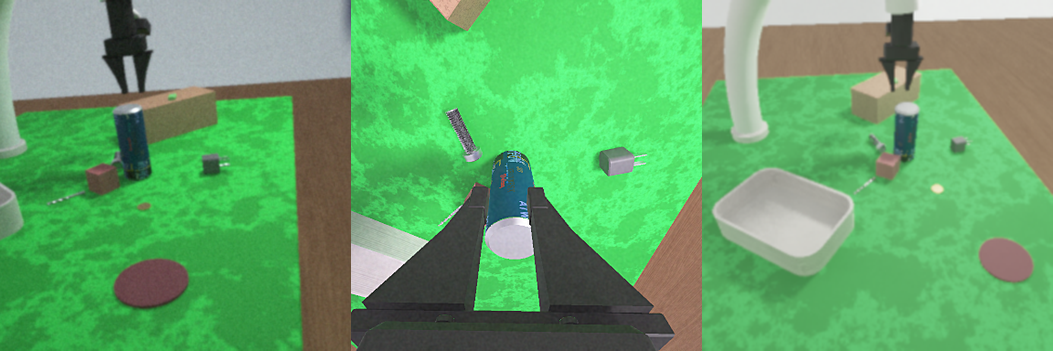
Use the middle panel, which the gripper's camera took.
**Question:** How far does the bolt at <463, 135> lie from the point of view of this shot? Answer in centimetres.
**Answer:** Roughly 22.6cm from the viewpoint.

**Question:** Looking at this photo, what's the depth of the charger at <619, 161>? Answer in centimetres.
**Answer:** The charger at <619, 161> sits about 25.2cm away.

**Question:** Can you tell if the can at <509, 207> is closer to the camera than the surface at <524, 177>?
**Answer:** Yes

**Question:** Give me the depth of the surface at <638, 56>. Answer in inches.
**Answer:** It's 8.7in away.

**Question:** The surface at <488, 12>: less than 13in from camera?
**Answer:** Yes

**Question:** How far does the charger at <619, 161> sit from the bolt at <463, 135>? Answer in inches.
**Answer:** 7.6in or so.

